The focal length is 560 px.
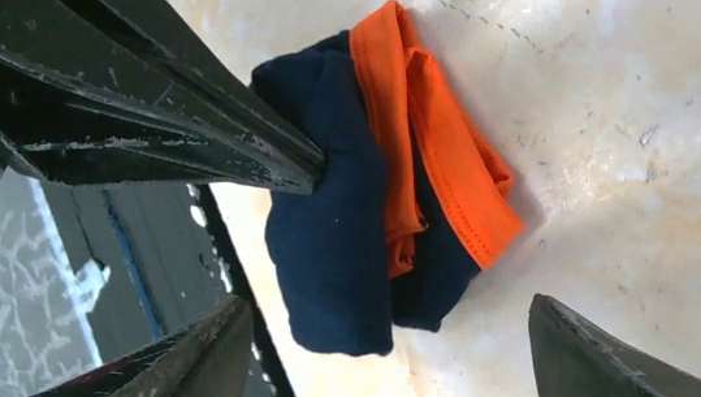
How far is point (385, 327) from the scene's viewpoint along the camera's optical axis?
0.176 meters

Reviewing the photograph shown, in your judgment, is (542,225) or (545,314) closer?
(545,314)

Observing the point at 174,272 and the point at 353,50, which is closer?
the point at 353,50

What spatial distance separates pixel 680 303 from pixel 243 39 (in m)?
0.201

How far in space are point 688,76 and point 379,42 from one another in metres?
0.097

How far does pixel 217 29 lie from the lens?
0.867ft

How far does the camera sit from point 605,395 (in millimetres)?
91

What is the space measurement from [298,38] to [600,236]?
0.142 meters

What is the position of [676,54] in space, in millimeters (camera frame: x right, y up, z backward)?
(94, 42, -154)

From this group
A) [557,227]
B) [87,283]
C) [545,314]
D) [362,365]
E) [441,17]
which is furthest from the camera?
[87,283]

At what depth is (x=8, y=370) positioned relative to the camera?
39.3 centimetres

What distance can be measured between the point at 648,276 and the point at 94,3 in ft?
0.540

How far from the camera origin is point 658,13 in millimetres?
157

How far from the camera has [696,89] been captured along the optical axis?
15.2 centimetres

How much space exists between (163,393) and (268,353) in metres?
0.170

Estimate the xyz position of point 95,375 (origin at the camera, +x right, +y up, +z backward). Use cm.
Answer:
(-4.2, -2.9, -9.5)

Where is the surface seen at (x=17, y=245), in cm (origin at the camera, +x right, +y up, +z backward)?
(-20.8, -3.0, -37.3)

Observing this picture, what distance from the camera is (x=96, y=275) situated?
32.3cm

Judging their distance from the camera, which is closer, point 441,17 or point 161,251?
point 441,17

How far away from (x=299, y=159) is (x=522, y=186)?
7.4cm

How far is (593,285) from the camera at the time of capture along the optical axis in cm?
17.1

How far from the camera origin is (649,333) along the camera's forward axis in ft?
0.532

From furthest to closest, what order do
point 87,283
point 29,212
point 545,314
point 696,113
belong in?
point 29,212 → point 87,283 → point 696,113 → point 545,314
